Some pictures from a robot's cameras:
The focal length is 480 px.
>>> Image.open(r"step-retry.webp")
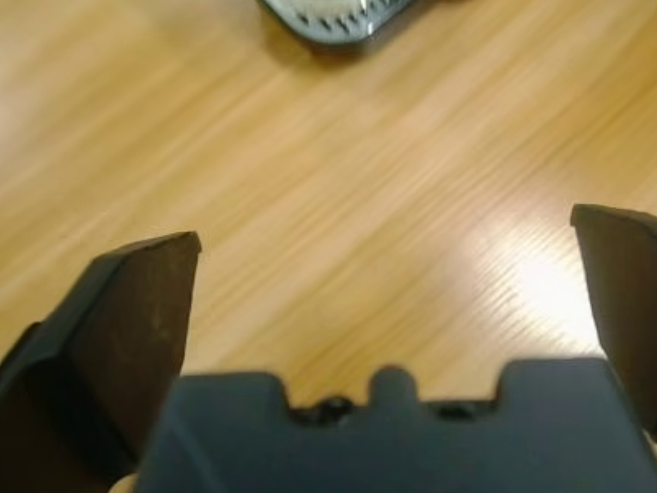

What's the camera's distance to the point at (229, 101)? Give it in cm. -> 25.7
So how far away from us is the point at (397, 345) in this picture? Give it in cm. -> 23.1
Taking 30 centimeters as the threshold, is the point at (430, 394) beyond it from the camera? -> Nope
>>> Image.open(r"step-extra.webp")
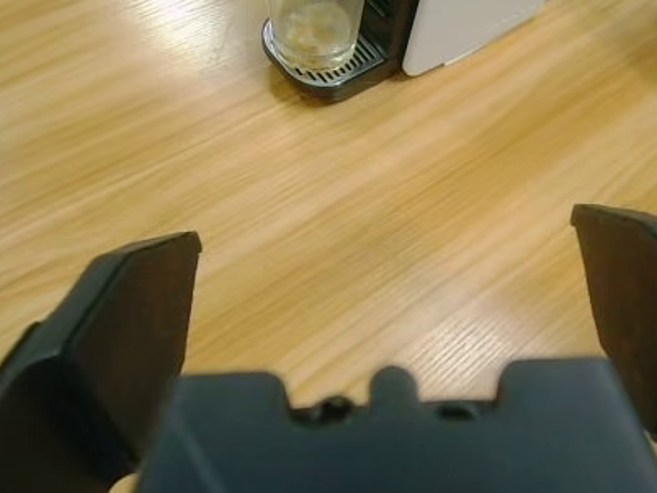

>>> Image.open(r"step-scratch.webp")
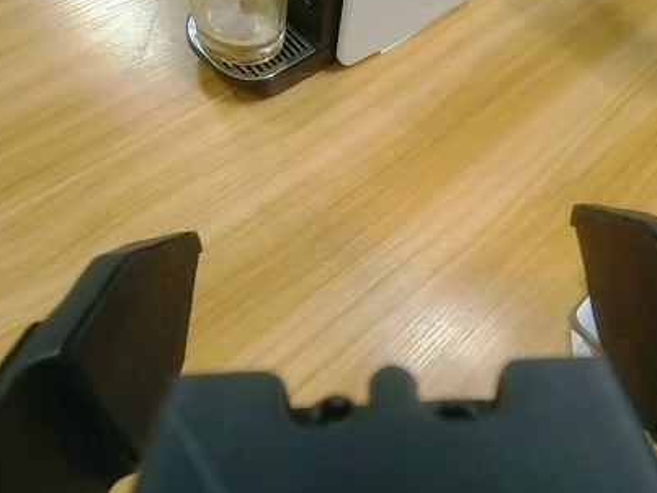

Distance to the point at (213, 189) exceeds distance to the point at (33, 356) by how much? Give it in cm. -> 28.2
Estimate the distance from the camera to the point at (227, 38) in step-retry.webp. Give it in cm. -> 26.3
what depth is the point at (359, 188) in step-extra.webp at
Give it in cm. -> 37.1
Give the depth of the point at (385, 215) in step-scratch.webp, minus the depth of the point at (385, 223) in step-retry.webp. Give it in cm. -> 12.3
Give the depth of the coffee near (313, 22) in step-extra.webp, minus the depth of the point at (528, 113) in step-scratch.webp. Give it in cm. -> -8.7
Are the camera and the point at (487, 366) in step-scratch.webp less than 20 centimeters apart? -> Nope
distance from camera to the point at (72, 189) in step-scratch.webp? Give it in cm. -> 34.5
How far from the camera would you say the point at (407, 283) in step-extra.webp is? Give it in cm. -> 34.2
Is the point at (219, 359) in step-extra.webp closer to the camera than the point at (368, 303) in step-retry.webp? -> Nope
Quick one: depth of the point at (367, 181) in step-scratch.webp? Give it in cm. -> 37.5
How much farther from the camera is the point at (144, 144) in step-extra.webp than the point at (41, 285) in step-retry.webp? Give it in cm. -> 12.8
